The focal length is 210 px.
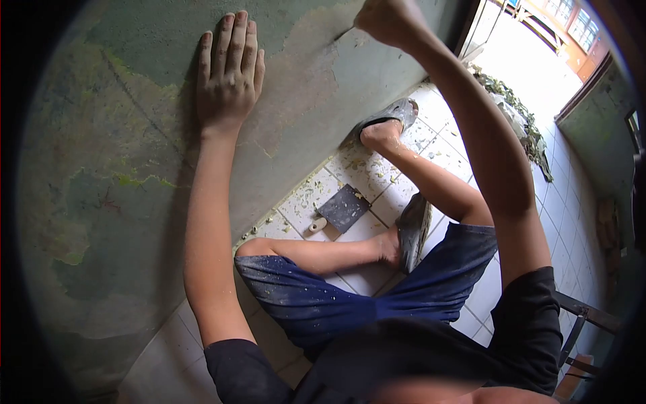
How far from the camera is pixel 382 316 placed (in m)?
0.423

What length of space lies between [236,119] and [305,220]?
44.9cm

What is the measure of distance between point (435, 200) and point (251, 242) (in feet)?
1.725

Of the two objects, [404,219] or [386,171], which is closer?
[404,219]

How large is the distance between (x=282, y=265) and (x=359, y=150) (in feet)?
1.525

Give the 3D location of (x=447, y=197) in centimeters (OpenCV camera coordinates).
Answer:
(30.6, -1.3, 48.7)

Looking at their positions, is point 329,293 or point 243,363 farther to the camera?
point 329,293

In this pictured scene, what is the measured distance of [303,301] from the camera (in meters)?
0.472

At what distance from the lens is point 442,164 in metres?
0.693

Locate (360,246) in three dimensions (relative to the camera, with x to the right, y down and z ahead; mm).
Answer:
(83, 124, 574)

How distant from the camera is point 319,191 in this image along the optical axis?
0.687m

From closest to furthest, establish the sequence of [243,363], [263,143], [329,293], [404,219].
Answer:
[243,363] → [263,143] → [329,293] → [404,219]

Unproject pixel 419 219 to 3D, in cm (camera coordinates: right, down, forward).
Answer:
(24.8, 4.7, 54.8)

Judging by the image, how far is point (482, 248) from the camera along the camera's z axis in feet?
1.305

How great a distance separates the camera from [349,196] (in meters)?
0.674

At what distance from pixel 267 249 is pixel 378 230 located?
0.339 m

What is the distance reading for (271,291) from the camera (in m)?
0.472

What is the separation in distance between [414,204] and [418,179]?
2.93 inches

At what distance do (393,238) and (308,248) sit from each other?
0.242m

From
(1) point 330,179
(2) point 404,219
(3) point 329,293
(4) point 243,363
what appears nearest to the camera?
(4) point 243,363

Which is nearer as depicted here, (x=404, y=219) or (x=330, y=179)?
(x=404, y=219)

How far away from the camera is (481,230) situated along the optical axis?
0.400 meters

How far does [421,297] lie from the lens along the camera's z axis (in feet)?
1.406
